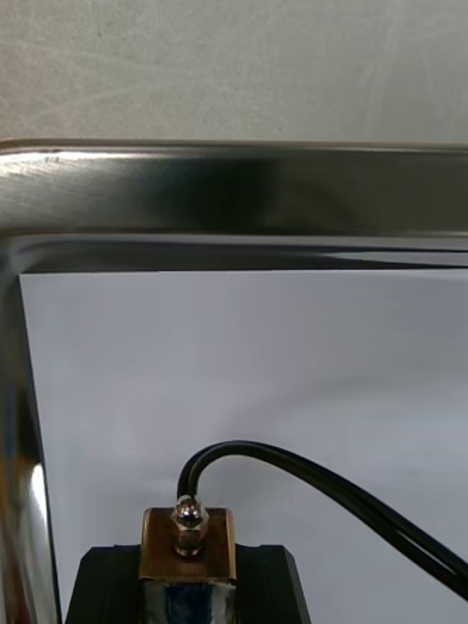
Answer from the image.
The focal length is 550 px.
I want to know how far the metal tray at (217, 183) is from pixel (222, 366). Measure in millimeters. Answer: ~48 millimeters
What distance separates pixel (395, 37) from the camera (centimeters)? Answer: Close to 9.7 centimeters.
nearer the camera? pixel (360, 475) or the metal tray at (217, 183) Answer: Looks like the metal tray at (217, 183).
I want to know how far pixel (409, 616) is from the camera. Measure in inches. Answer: It's roughly 5.3 inches from the lens.
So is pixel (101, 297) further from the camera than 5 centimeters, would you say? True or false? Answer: True.
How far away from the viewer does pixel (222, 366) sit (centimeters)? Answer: Somewhere near 11.1 centimeters.
